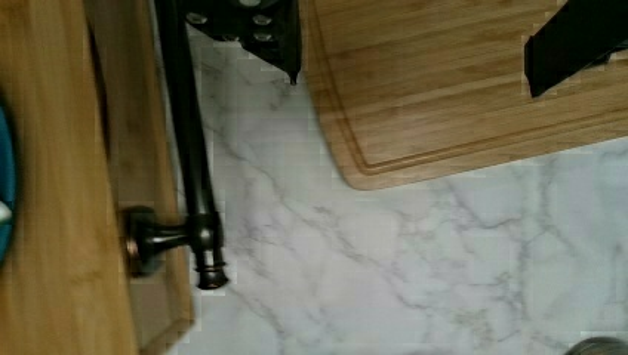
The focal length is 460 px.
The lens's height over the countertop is 17.0 in.
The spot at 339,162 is 0.7 in above the countertop.
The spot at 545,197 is 0.0 in above the countertop.
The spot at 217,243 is 3.5 in above the countertop.
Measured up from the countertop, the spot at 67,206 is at 5.2 in.
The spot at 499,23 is 0.8 in above the countertop.
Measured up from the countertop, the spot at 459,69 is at 0.8 in.
